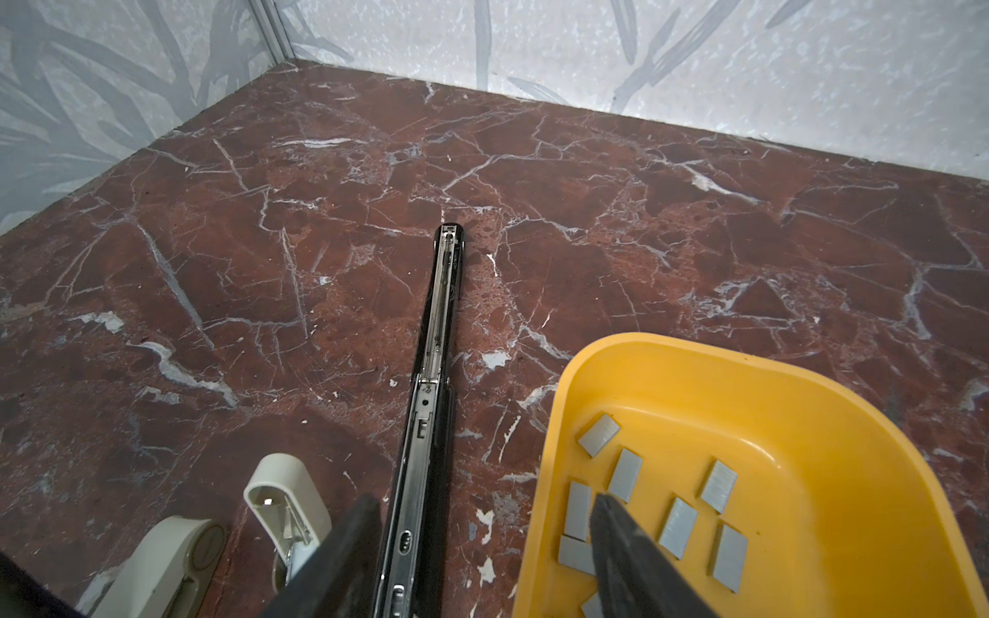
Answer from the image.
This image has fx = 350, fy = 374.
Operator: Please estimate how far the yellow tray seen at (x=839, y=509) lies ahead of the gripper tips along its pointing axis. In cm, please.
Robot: 5.4
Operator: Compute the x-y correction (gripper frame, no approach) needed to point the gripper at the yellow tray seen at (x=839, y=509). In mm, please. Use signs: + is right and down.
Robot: [187, 79]
